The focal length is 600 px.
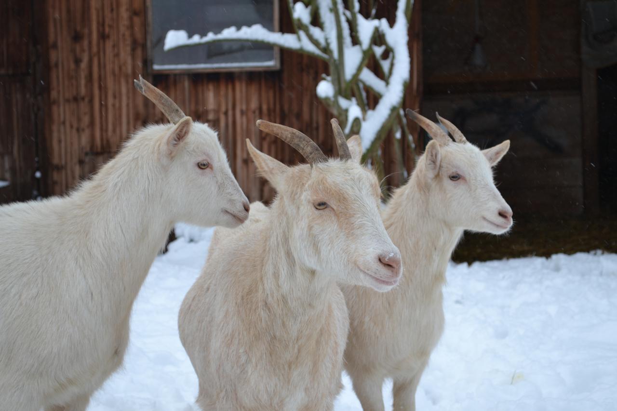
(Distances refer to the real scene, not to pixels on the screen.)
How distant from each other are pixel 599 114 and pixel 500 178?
3286 mm

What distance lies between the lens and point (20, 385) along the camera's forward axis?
112 inches

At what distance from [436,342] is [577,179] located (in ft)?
30.6

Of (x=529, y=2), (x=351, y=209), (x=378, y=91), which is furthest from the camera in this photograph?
(x=529, y=2)

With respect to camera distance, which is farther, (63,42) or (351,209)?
(63,42)

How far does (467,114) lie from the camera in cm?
1245

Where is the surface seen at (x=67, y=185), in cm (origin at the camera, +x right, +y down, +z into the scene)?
(-378, -32, 938)

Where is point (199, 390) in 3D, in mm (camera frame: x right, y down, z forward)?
(-621, 1053, 3395)

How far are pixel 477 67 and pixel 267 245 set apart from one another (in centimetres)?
1014

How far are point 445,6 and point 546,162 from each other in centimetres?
375

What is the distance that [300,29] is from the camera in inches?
308

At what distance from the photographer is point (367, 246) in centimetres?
261

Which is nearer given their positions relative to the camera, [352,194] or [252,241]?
[352,194]

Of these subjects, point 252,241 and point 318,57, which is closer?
point 252,241

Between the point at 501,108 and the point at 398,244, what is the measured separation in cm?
941

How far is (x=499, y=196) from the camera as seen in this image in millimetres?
3807

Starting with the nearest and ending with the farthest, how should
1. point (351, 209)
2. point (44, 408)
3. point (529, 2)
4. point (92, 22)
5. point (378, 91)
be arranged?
point (351, 209) → point (44, 408) → point (378, 91) → point (92, 22) → point (529, 2)

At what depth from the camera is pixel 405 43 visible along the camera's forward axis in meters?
7.14

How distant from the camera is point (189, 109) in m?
8.99

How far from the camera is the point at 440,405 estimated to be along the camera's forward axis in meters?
4.27

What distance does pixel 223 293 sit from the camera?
3199mm

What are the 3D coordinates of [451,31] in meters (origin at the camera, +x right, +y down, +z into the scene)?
(2.93, -3.56, 12.18)

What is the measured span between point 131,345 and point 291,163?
4.62 meters
